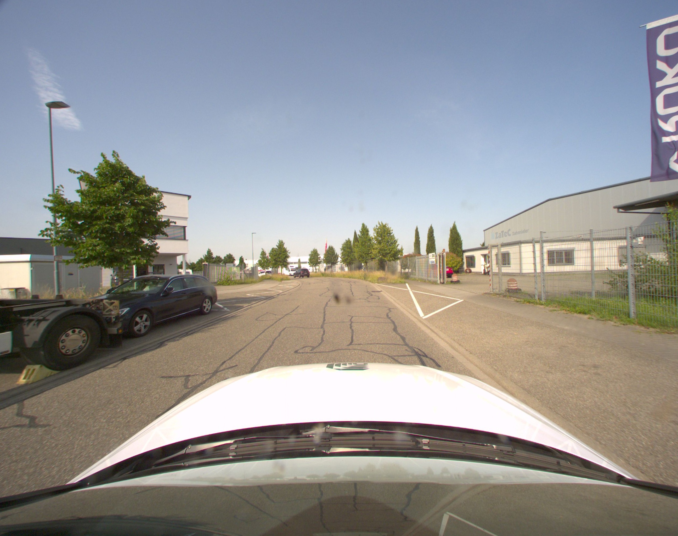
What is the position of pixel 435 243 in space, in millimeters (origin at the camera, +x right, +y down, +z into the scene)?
(14948, -3662, 41249)

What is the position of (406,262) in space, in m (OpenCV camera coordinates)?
(7.14, -0.45, 29.06)

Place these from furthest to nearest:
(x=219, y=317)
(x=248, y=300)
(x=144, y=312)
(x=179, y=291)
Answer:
(x=248, y=300), (x=219, y=317), (x=179, y=291), (x=144, y=312)

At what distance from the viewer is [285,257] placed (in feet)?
123

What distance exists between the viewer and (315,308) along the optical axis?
9.50 m

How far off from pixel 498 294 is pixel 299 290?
12466mm

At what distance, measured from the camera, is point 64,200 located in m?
7.97

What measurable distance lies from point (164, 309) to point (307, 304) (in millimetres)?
4957

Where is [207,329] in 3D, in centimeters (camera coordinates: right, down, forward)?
(-368, 169, 685)

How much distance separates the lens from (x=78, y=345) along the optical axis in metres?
4.37

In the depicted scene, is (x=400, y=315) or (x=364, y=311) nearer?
(x=400, y=315)

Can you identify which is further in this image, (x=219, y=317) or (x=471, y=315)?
(x=219, y=317)

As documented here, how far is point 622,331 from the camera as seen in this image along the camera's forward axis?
4.87m

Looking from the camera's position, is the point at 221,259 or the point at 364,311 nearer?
the point at 364,311

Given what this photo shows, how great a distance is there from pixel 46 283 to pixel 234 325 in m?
10.2

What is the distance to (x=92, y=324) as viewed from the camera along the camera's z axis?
4.59 m

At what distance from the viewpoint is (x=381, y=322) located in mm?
6971

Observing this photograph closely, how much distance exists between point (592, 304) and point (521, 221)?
40372mm

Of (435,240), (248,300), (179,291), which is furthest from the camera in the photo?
(435,240)

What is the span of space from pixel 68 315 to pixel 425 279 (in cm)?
1922

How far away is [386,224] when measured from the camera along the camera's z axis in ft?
75.7

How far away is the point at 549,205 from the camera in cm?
3403

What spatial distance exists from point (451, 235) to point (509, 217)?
17178mm
